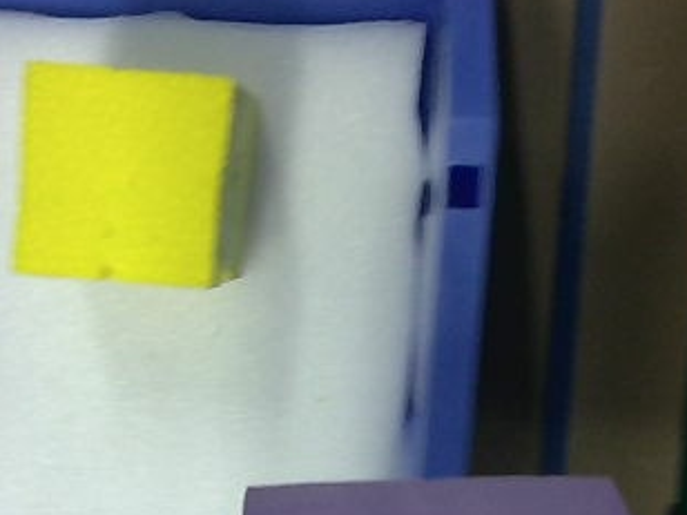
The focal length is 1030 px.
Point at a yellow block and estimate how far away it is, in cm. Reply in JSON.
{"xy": [139, 157], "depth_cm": 29.1}
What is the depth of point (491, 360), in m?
0.390
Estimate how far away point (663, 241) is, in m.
0.381
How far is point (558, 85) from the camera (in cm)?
37.6
